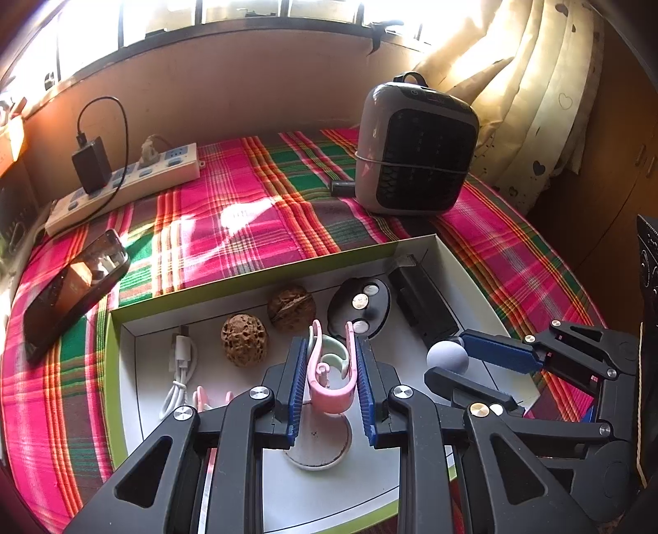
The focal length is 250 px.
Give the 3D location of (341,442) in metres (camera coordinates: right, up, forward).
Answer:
(0.005, -0.071, 0.094)

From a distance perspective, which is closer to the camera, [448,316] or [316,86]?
[448,316]

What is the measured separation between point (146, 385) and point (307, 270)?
132mm

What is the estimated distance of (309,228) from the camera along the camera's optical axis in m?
0.226

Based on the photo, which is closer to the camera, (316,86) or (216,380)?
(216,380)

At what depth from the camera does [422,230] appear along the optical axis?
0.793ft

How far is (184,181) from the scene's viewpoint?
0.257m

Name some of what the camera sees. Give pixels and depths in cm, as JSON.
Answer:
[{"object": "tray", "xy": [263, 288], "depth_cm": 15.3}, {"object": "plaid counter", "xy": [255, 222], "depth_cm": 22.1}]

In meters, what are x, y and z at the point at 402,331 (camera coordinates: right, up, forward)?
(0.051, -0.036, 0.167)

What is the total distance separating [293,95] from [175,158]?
23.6 cm

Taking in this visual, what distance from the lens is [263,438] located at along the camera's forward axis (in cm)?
6.5

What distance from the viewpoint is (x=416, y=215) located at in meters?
0.245

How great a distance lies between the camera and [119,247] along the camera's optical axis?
17.4 centimetres

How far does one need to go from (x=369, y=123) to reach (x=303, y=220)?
0.106 metres

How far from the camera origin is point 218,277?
17.9cm

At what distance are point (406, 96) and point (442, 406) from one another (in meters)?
0.205

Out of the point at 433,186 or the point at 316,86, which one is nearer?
the point at 433,186

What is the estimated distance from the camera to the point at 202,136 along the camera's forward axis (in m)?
0.345
